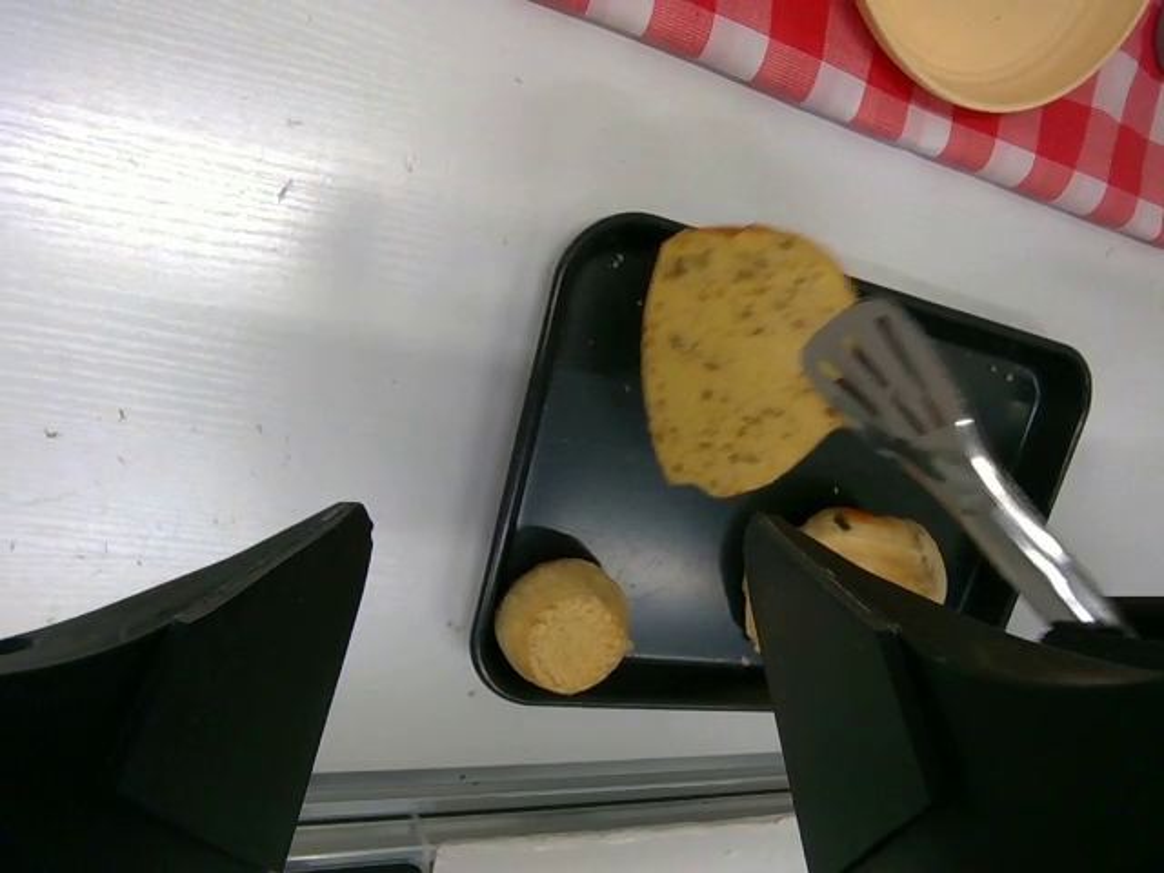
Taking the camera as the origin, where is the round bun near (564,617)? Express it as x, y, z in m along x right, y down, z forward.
-0.008, 0.080, 0.329

